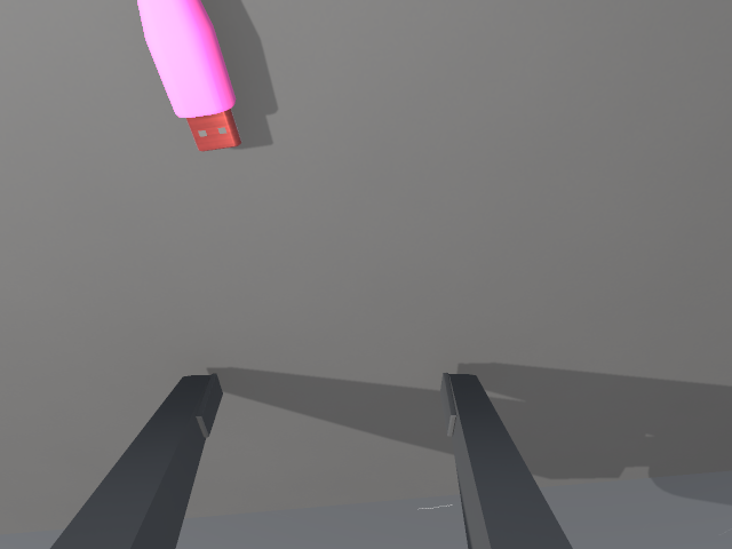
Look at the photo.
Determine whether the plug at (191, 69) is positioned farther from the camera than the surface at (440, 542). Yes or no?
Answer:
No.
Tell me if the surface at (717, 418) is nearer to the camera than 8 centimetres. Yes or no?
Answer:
No.
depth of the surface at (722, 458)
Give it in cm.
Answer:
16.4
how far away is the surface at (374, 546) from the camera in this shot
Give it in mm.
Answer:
209
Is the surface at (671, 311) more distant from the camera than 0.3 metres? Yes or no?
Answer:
No.
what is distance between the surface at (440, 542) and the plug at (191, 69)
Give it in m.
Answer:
0.222
